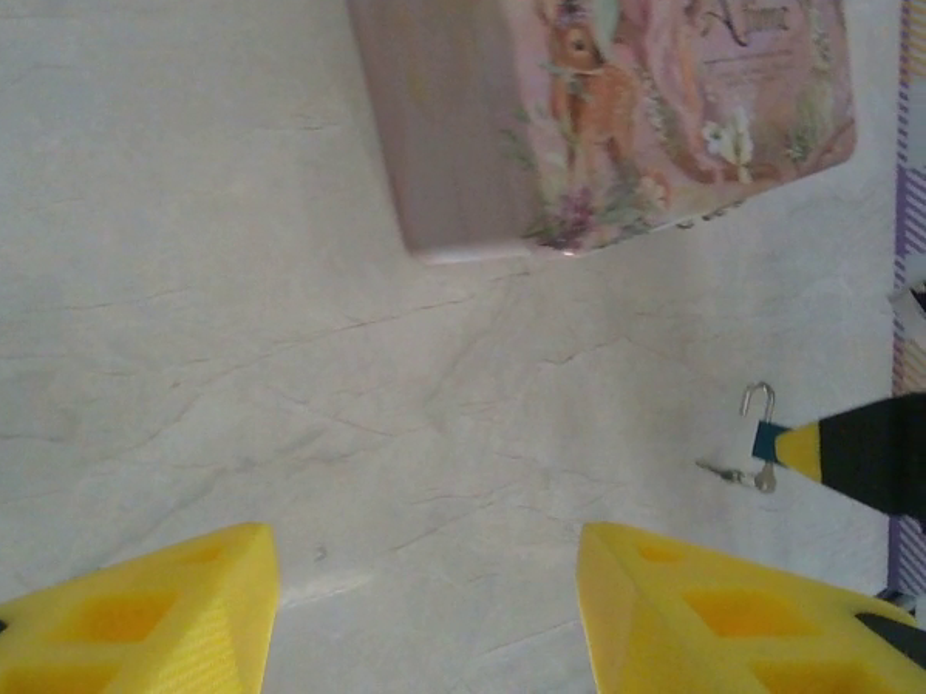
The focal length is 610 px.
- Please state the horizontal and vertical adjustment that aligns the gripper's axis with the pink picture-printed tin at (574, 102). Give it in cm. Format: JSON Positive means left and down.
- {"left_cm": -4.9, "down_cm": -5.1}
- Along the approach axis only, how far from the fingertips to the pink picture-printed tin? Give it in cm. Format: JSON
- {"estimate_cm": 14.0}
